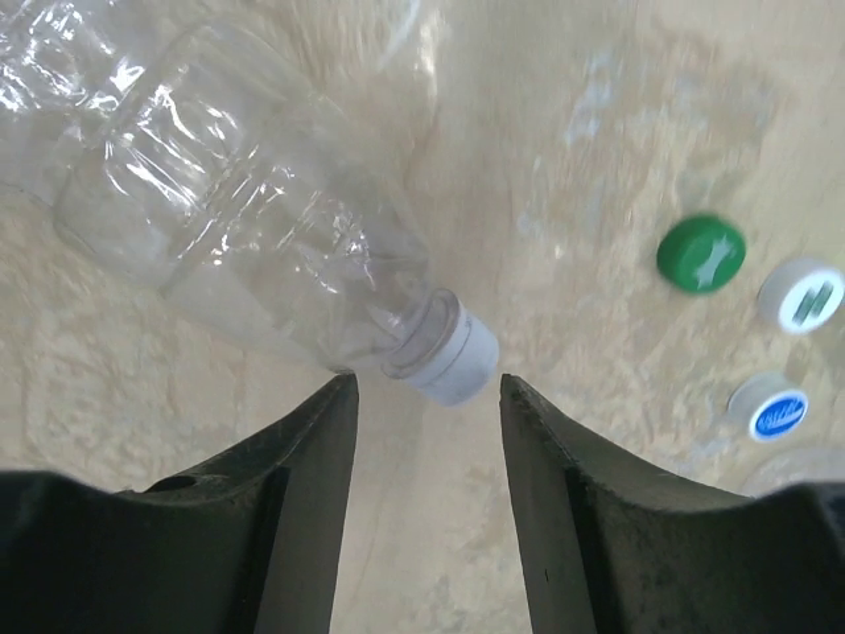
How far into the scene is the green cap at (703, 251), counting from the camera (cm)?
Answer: ~18.7 cm.
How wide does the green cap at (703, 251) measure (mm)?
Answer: ~30 mm.
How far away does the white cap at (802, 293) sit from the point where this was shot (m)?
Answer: ~0.206 m.
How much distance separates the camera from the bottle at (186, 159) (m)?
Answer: ~0.144 m.
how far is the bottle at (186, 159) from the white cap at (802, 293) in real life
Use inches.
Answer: ~9.0 in.
